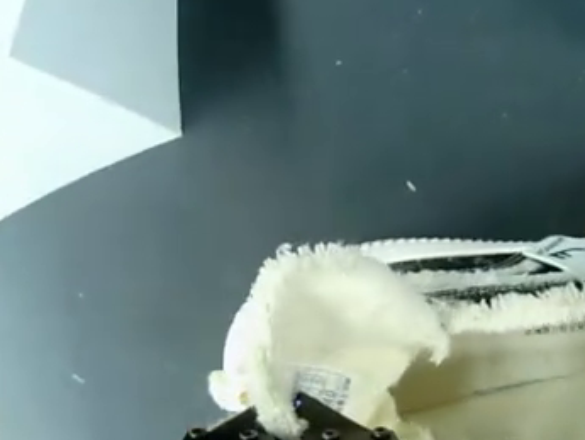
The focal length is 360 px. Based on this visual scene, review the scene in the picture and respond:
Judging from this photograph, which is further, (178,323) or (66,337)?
(66,337)

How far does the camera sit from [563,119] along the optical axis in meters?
0.171

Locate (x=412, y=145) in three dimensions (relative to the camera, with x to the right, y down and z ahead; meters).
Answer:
(0.069, -0.044, 0.195)

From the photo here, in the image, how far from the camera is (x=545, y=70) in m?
0.175

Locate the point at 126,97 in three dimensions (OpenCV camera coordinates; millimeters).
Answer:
(-90, -70, 175)

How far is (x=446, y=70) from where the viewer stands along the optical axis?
7.61 inches

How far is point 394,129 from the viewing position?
0.199 metres

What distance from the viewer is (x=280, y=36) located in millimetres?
223

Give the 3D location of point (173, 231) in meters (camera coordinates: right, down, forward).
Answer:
(-0.079, 0.007, 0.230)

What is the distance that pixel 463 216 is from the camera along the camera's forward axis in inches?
7.26

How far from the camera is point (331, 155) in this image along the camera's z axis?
207 millimetres

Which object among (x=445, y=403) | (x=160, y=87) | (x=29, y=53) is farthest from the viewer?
(x=160, y=87)

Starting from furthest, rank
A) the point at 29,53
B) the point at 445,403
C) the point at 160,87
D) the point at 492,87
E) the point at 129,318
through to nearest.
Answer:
the point at 129,318 > the point at 160,87 > the point at 492,87 > the point at 445,403 > the point at 29,53

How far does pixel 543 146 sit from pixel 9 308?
47.9 cm

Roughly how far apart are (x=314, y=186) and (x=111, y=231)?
0.508ft

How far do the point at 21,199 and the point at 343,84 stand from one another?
0.930 ft

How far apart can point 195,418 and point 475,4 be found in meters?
0.348

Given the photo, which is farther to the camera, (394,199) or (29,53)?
(394,199)

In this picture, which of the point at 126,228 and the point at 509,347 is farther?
the point at 126,228

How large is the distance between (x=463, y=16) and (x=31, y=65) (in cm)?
24.4

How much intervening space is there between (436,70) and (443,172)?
0.216 feet

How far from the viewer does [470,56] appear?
0.622 ft

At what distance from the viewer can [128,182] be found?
24.3cm
